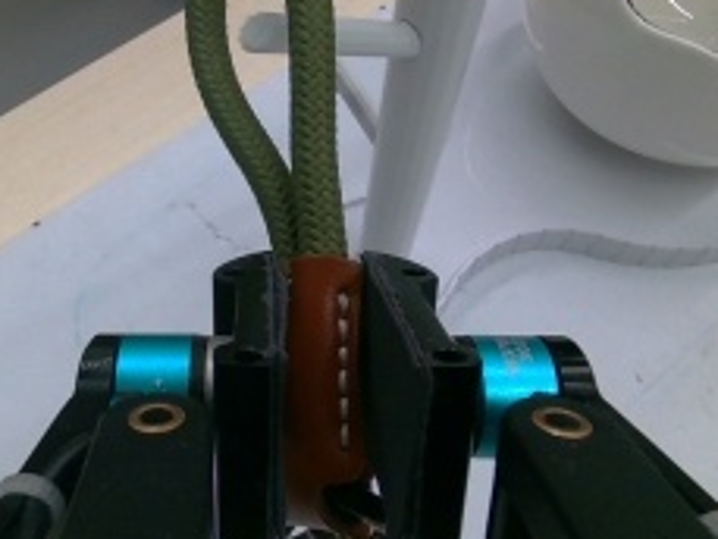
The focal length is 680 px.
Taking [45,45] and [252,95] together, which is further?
[45,45]

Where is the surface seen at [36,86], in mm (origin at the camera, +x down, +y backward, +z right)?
(-318, -1102, -557)

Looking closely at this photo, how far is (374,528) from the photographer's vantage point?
9.0 cm

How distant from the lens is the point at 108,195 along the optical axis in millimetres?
284

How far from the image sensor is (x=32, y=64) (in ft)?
3.69

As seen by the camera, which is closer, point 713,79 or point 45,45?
point 713,79

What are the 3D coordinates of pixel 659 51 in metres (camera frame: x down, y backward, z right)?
(-0.068, -0.228, 0.092)

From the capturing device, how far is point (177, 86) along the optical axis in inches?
13.13

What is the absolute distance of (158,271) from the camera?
27.0cm

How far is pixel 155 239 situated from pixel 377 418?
20.7cm

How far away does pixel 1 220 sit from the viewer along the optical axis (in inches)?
11.56

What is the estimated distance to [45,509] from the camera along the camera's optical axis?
0.06 metres

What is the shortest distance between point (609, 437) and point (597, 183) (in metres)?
0.23

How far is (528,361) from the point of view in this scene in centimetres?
8.7

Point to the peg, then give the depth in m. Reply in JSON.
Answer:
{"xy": [374, 39], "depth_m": 0.143}

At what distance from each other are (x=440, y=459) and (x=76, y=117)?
0.30 m

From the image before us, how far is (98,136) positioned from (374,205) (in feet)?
0.55

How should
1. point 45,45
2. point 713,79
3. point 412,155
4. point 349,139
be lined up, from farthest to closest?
point 45,45 > point 349,139 > point 713,79 > point 412,155
